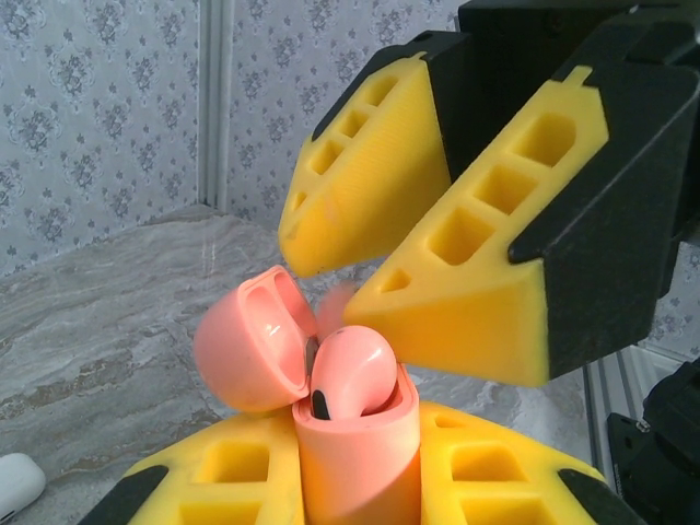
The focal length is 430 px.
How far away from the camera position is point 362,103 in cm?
11.8

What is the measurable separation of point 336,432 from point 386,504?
0.01 metres

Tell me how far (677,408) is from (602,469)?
140 millimetres

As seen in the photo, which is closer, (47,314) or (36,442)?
(36,442)

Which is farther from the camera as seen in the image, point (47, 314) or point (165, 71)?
point (165, 71)

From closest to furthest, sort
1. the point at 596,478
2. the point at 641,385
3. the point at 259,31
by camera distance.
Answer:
the point at 596,478 → the point at 641,385 → the point at 259,31

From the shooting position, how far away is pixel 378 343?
7.2 cm

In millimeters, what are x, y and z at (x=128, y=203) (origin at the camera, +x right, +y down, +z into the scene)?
(-369, -99, 718)

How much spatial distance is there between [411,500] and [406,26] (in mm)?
709

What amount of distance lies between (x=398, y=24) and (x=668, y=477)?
65.0 centimetres

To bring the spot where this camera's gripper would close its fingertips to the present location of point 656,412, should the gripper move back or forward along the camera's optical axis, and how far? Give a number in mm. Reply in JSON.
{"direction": "forward", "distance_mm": 249}

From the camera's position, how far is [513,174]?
2.93 inches

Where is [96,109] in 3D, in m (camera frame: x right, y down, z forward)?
(-0.358, -0.218, 0.605)

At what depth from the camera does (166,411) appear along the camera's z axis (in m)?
0.40

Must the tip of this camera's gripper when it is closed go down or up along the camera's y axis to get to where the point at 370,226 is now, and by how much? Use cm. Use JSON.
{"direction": "up", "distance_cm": 4.4}

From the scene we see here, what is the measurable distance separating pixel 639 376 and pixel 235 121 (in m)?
0.79

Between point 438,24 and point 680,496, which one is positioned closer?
point 680,496

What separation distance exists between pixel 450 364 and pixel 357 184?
0.05 m

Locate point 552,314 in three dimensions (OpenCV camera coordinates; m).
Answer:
(0.033, 0.008, 0.068)

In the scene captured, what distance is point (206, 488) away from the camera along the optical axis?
62 mm

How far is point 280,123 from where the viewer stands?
0.79m

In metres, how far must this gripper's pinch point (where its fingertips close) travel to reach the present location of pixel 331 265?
0.04

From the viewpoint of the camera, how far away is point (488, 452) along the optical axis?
0.07 metres

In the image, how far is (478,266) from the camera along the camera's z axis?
69mm

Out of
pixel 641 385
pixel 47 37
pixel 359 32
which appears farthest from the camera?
pixel 359 32

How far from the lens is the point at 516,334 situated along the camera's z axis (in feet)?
0.23

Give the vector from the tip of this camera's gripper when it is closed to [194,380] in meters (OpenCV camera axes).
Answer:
(-0.161, 0.087, 0.350)
